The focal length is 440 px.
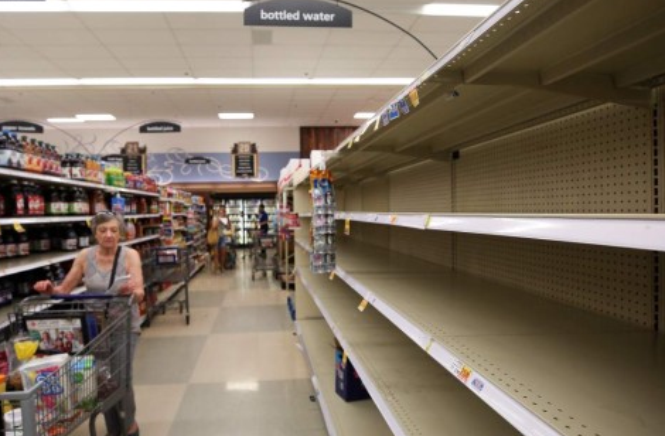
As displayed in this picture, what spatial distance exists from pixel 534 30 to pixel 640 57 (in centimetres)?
40

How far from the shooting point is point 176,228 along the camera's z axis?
9477mm

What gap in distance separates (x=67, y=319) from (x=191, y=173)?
35.4 ft

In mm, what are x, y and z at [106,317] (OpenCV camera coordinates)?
(-1217, 537, 2265)

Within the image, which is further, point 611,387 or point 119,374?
point 119,374

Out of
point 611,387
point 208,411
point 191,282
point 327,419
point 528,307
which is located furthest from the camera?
point 191,282

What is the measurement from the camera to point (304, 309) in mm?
4810

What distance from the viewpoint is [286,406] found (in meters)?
3.26

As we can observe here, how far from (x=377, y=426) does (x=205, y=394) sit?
5.57ft

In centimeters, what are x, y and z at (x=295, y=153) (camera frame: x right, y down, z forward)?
(-110, -182, 1258)

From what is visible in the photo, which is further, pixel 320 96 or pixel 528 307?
pixel 320 96

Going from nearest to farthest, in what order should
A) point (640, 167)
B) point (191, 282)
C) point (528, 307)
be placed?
point (640, 167) → point (528, 307) → point (191, 282)

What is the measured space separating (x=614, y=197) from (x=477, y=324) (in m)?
0.62

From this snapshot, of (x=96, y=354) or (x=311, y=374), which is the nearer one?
(x=96, y=354)

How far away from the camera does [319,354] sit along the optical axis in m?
3.61

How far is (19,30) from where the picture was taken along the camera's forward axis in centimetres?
567

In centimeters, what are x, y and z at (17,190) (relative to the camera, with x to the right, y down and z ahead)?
(-249, -22, 332)

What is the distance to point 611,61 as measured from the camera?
129cm

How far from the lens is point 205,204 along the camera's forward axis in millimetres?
14579

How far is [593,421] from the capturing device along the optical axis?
0.85m

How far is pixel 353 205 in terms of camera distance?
5268 millimetres

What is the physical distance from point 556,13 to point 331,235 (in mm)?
2241

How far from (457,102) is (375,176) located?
253 cm
